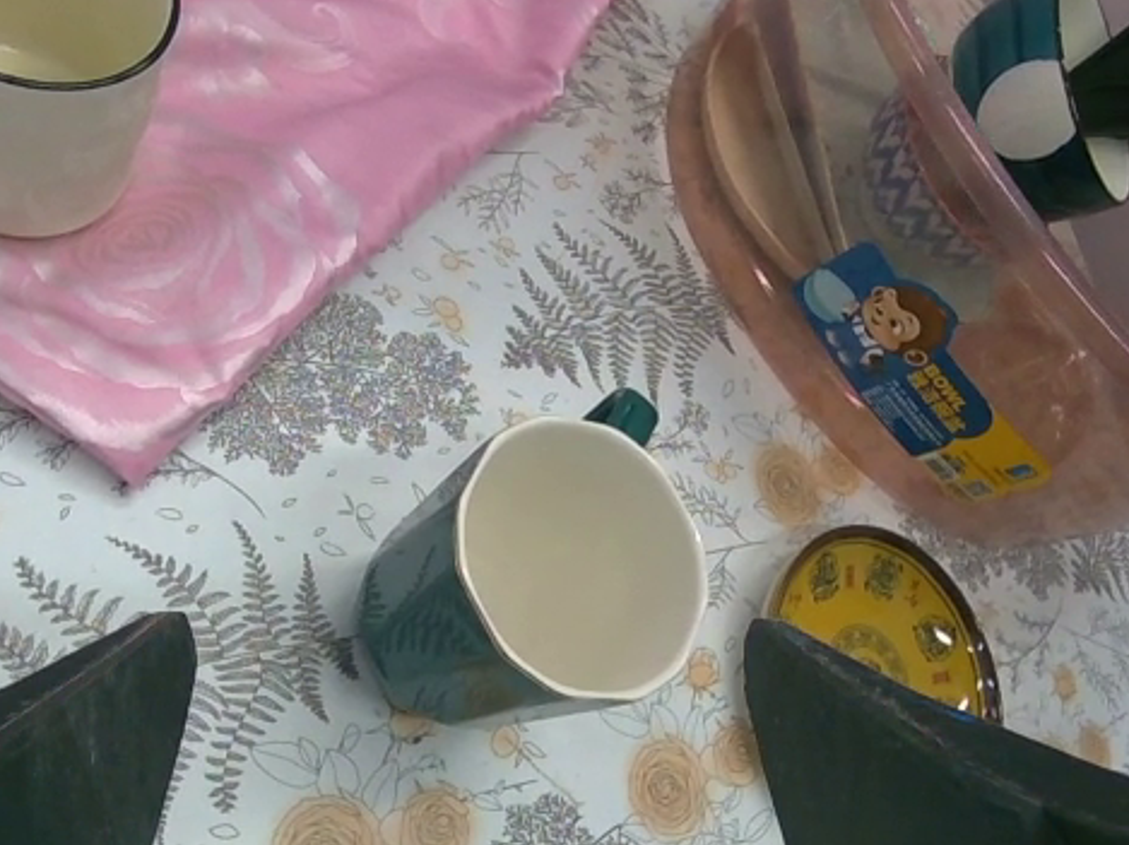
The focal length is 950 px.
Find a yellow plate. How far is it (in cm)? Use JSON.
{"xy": [882, 617], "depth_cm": 45.9}
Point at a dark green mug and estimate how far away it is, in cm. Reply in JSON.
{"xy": [566, 564], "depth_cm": 27.5}
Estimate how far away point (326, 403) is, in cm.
36.9
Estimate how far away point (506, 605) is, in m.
0.255
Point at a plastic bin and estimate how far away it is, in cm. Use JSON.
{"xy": [1072, 420], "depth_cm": 38.8}
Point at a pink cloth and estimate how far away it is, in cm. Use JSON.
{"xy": [304, 157], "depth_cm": 37.9}
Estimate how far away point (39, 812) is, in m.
0.099
